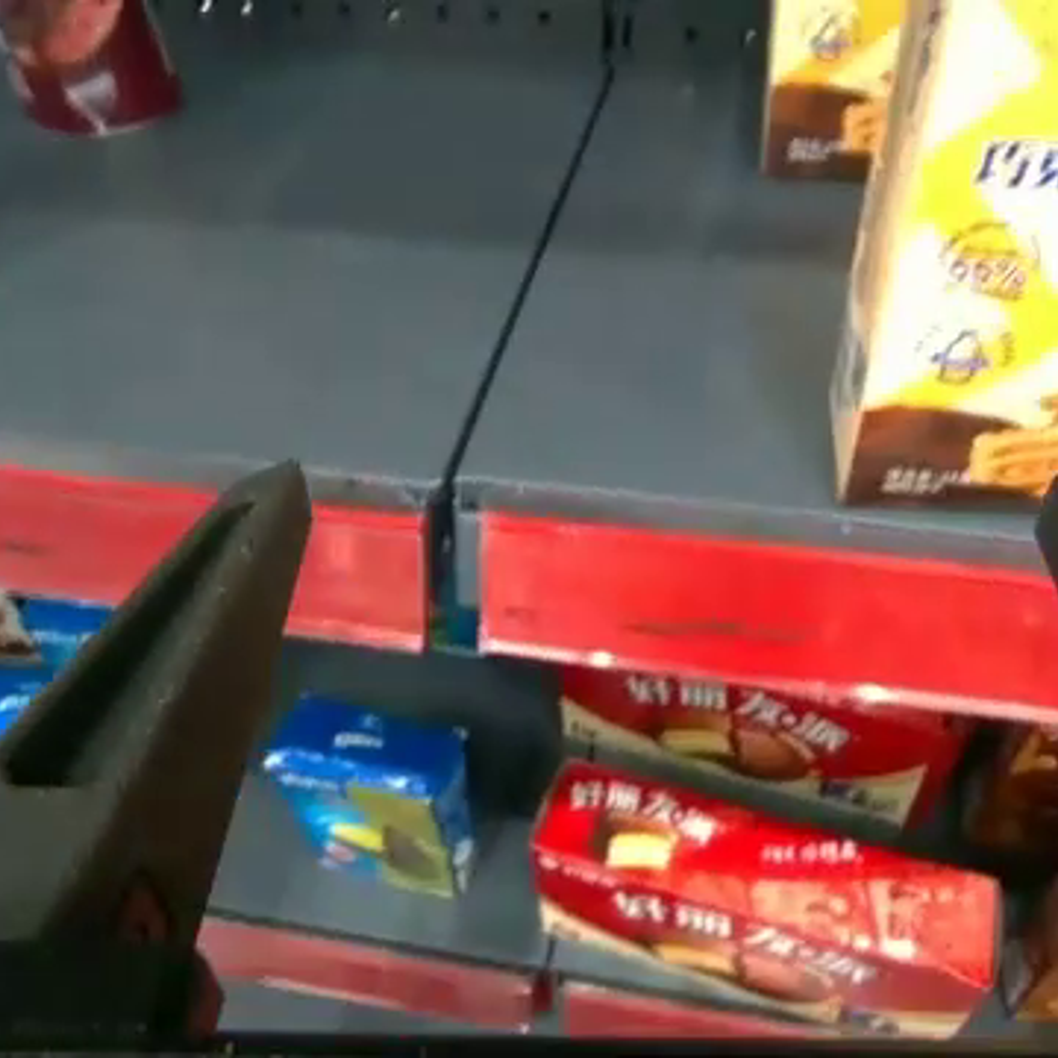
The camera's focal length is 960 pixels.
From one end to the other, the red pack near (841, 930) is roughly 0.240 meters.
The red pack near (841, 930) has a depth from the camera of 0.491 meters.
